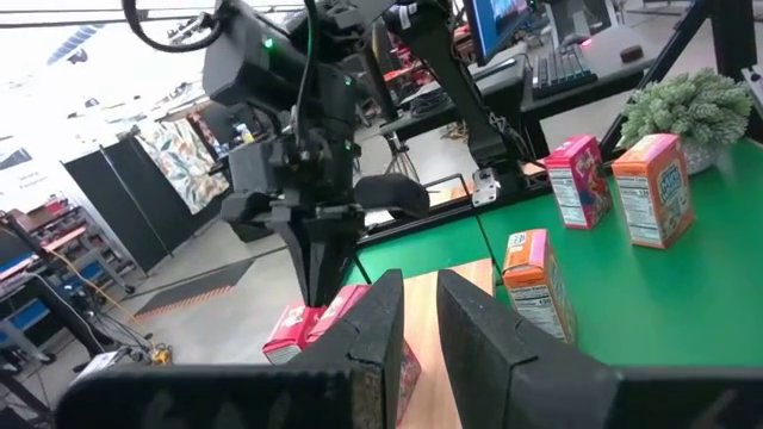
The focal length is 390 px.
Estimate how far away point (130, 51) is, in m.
5.021
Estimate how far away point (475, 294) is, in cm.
8.7
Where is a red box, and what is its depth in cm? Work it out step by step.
Pixel: (574, 161)
Opposite edges: (568, 139), (589, 227)
Size in the image = sqrt((589 - 568)^2 + (227 - 139)^2) = 90 px
Real size ≈ 13.5 cm
Depth = focal length * real size / size in the image = 390 * 13.5 / 90 = 58.5 cm
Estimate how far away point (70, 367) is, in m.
3.364
